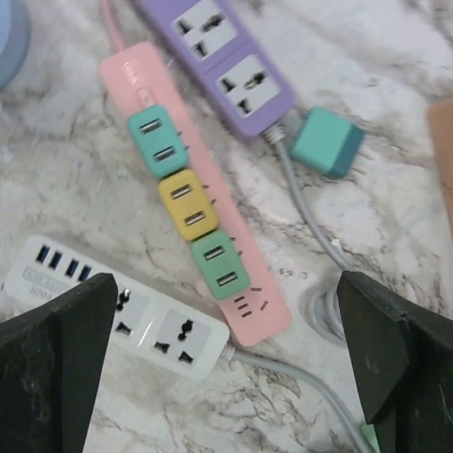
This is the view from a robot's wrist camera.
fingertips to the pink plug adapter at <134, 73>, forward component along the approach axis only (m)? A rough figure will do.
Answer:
0.18 metres
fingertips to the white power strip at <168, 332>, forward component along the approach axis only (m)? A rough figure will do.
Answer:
0.05 metres
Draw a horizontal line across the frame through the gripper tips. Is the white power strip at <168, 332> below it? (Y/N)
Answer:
Y
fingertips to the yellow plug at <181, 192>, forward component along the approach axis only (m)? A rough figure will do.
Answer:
0.09 metres
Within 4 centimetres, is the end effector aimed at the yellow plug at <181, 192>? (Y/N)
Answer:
N
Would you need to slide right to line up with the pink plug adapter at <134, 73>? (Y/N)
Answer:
N
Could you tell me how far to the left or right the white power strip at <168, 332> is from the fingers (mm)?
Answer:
Left 49 millimetres
